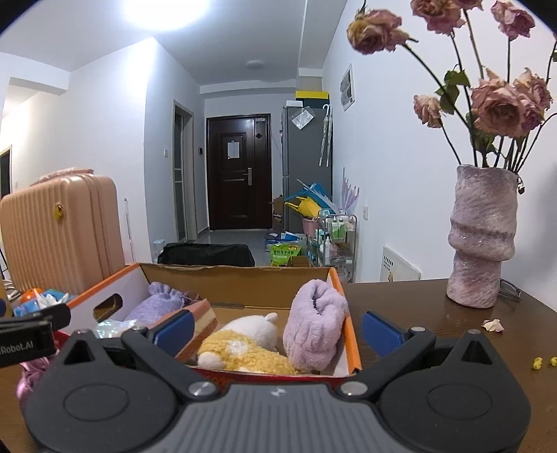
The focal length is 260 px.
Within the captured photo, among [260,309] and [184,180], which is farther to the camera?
[184,180]

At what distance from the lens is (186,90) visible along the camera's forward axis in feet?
10.645

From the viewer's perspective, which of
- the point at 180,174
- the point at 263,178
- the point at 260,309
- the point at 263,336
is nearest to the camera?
the point at 263,336

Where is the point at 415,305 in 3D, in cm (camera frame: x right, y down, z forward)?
(23.4, 9.3, 39.5)

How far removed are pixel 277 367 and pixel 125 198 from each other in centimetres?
286.3

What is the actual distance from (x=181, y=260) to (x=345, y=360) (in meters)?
1.167

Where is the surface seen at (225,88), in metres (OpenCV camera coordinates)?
(-0.940, -2.859, 3.845)

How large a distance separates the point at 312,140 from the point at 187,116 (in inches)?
84.31

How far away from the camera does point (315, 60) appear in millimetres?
2713

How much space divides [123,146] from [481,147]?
2975 millimetres

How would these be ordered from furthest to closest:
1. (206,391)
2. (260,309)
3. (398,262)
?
(398,262)
(260,309)
(206,391)

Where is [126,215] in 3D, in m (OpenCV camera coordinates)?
(-1.680, -0.394, 2.475)

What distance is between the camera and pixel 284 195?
2962 millimetres

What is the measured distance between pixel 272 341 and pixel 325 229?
1737 millimetres

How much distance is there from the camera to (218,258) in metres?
1.177

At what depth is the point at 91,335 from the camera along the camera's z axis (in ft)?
0.230

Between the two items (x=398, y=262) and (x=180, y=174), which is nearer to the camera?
(x=398, y=262)

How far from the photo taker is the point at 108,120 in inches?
85.28

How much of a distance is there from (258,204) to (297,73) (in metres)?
2.447

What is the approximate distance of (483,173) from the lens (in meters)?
0.300

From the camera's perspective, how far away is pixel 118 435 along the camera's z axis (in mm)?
34

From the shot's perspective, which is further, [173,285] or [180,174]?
[180,174]

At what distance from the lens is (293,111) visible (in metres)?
2.646
